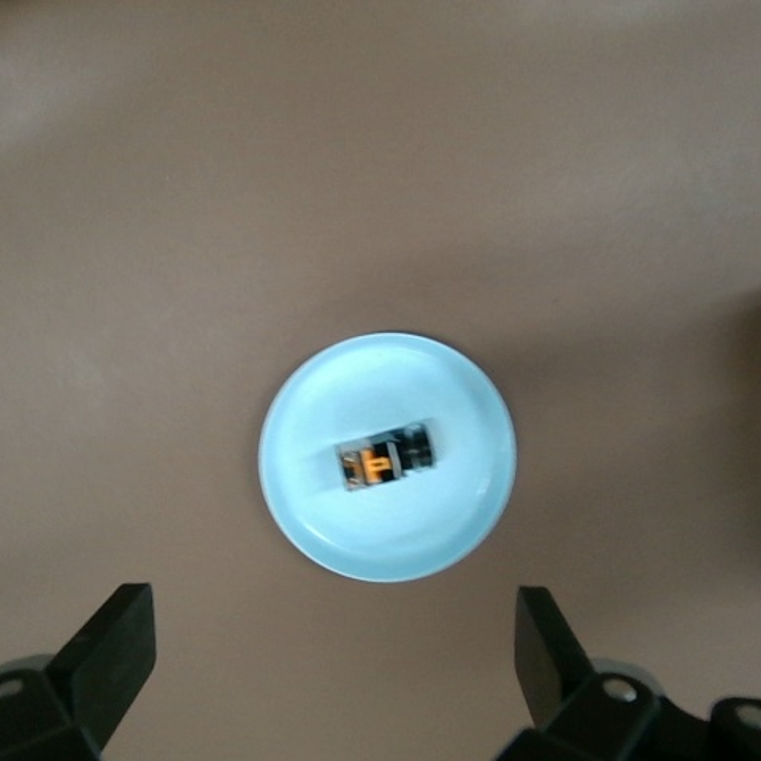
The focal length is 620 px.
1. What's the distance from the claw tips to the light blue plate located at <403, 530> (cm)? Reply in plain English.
Looks like 30.9 centimeters.
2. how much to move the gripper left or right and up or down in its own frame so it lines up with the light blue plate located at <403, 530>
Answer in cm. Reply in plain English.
Shift 3.2 centimeters right and 7.3 centimeters down.
